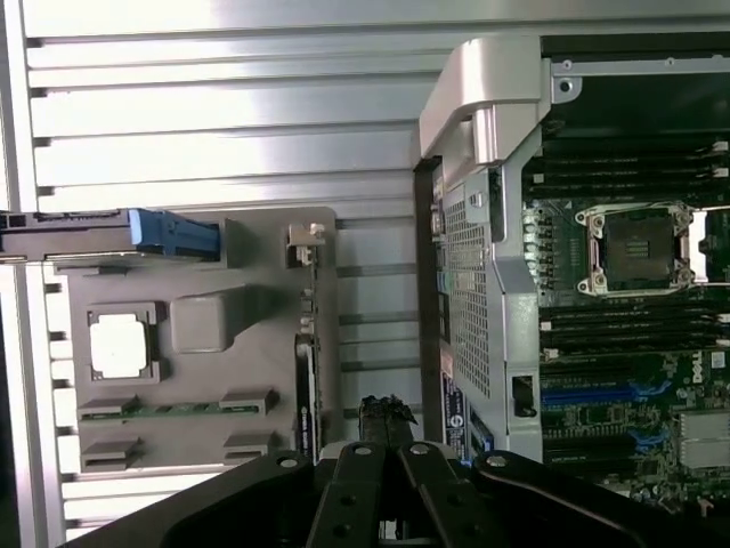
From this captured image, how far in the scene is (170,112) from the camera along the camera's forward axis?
0.368m

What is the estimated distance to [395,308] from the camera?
1.242 ft

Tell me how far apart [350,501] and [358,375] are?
0.297 meters

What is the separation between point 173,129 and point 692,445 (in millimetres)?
500

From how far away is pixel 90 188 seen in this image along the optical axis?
1.211 ft

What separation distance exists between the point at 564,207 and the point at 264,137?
9.87 inches

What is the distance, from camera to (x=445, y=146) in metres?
0.295

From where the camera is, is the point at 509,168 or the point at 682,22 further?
the point at 682,22

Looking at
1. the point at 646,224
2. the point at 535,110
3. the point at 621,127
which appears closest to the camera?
the point at 535,110

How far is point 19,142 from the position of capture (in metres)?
0.365

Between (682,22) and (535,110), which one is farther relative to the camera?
(682,22)

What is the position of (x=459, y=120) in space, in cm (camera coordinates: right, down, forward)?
(5.0, -8.4, 23.7)

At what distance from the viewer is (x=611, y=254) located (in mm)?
361

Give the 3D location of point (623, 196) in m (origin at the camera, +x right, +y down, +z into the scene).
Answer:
(0.209, -0.066, 0.360)

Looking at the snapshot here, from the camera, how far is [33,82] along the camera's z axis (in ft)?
1.199

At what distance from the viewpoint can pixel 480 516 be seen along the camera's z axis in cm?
7.8

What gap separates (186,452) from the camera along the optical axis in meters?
0.366

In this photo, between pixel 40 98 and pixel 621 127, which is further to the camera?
pixel 40 98

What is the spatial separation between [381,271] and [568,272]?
0.497 ft

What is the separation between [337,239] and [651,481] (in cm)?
33.1

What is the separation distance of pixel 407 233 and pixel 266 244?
4.61 inches

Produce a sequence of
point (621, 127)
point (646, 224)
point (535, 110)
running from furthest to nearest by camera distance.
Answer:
point (646, 224) → point (621, 127) → point (535, 110)

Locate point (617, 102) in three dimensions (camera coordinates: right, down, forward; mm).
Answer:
(148, -104, 260)
